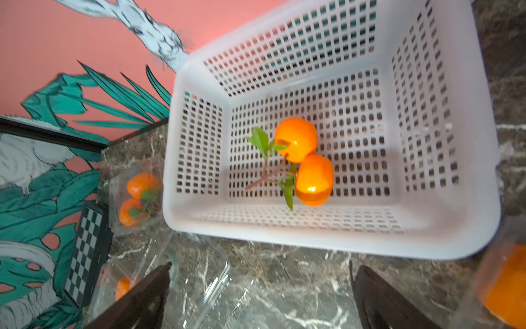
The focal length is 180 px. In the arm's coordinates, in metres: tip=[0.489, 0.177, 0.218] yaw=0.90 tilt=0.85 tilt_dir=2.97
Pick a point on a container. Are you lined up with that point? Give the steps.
Container: at (369, 67)
Going straight down, the gripper lands at: (309, 249)
Error right in the picture ≈ 0.080 m
Error up in the picture ≈ 0.226 m
Picture right, in the arm's axes = (cos(yaw), sin(yaw)) = (cos(0.90), sin(0.90)) = (0.622, 0.783)
Picture up, in the arm's axes = (-sin(yaw), cos(yaw)) = (-0.783, 0.622)
Move = error right · picture right + error up · picture up = 0.080 · (0.622, 0.783) + 0.226 · (-0.783, 0.622) = (-0.127, 0.203) m
Target = tip + move = (0.489, 0.177) + (-0.127, 0.203) = (0.362, 0.380) m
Length of the move = √((-0.127)² + 0.203²) = 0.239 m
Lined up (within 0.02 m)? 0.239 ≥ 0.02, so no
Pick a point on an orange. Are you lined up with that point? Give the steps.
Orange: at (296, 134)
Going straight down, the gripper lands at: (309, 249)
Error right in the picture ≈ -0.016 m
Error up in the picture ≈ 0.126 m
Picture right, in the arm's axes = (cos(yaw), sin(yaw)) = (cos(0.90), sin(0.90)) = (0.622, 0.783)
Picture up, in the arm's axes = (-sin(yaw), cos(yaw)) = (-0.783, 0.622)
Move = error right · picture right + error up · picture up = -0.016 · (0.622, 0.783) + 0.126 · (-0.783, 0.622) = (-0.109, 0.066) m
Target = tip + move = (0.489, 0.177) + (-0.109, 0.066) = (0.380, 0.243) m
Length of the move = √((-0.109)² + 0.066²) = 0.127 m
Lined up (within 0.02 m)? 0.127 ≥ 0.02, so no
